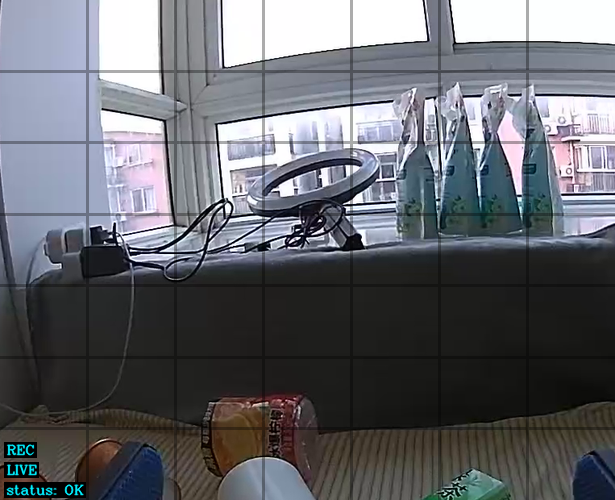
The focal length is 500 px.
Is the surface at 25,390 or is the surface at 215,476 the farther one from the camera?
The surface at 25,390.
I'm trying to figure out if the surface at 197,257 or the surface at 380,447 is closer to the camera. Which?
The surface at 380,447.
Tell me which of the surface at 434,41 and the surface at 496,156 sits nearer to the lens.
The surface at 496,156.
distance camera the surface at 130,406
0.617 metres.
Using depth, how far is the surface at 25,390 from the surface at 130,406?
0.227 metres.
